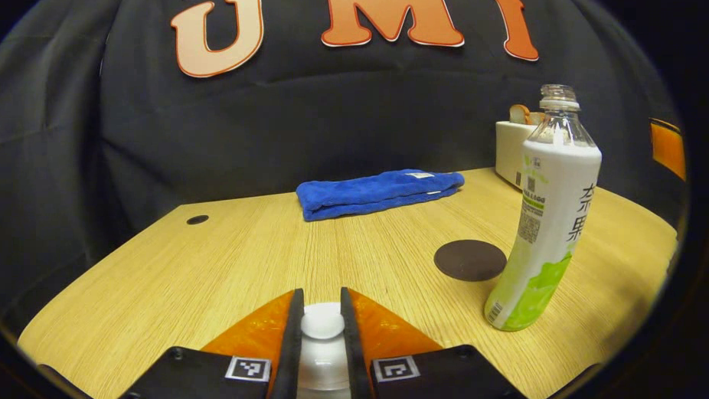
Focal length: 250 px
### Check the photo: how much farther is the spot at pixel (170, 79) than the spot at pixel (199, 312)? Answer in a sentence.
Depth difference is 24.8cm.

### Estimate the camera's range to the spot at pixel (520, 129). Tell me briefly.
Roughly 41.3cm from the viewpoint.

### What is the Euclidean distance between the spot at pixel (226, 353) and the spot at pixel (345, 240)? Tell me briefly.
Estimated: 32.4cm.

### Let me know the depth of the spot at pixel (370, 218). Tell me briefly.
47.0cm, roughly.

### How far apart are the spot at pixel (520, 129) and the spot at pixel (170, 79) in real space, point to point? Tell me briefly.
Somewhere around 90.2cm.

